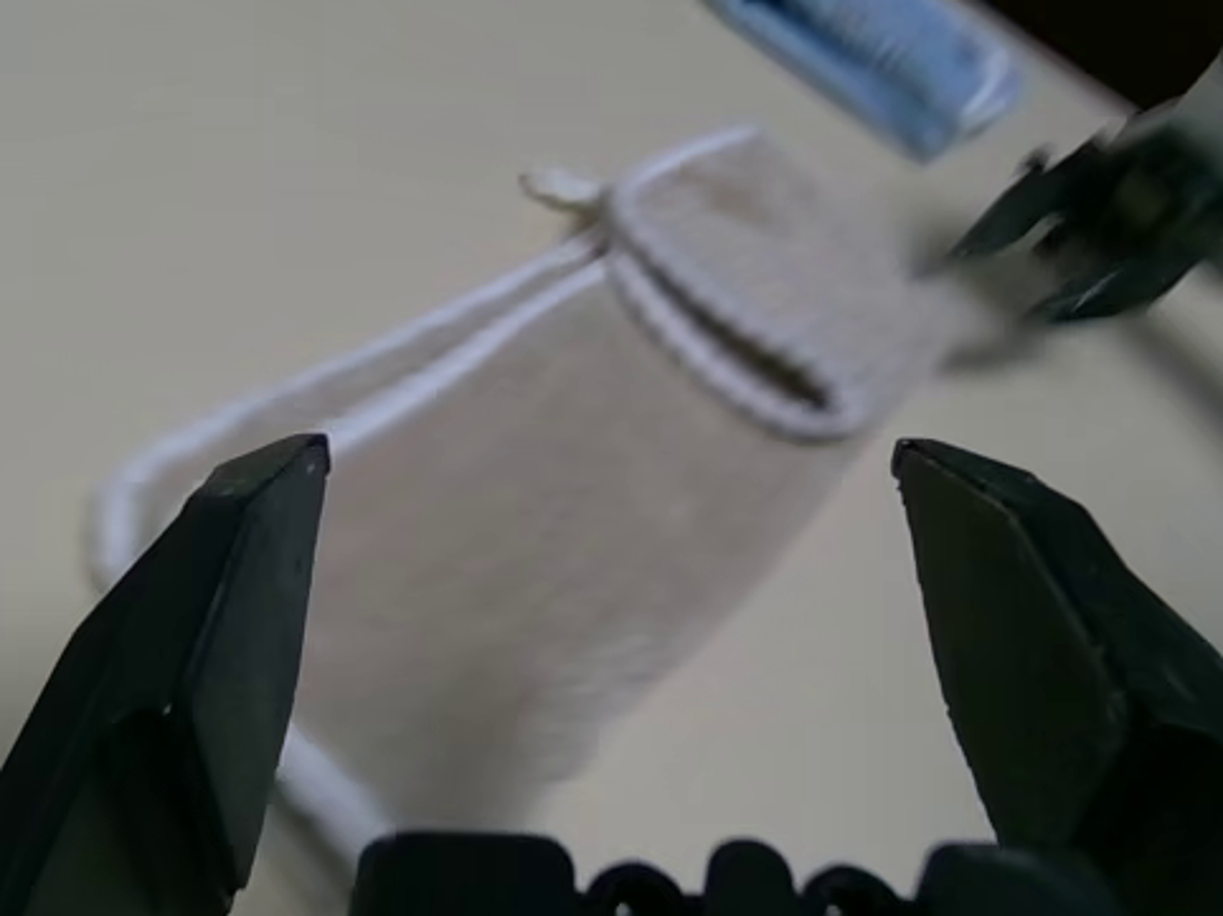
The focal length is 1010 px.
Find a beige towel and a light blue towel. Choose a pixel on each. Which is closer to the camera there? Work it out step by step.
Beige towel: pixel (587, 447), depth: about 32.2 cm
Light blue towel: pixel (830, 3), depth: about 54.8 cm
Comparison: 32.2 < 54.8
Closer to the camera: beige towel
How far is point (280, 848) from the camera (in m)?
0.213
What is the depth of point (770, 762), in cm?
27.6
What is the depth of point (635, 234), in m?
0.394
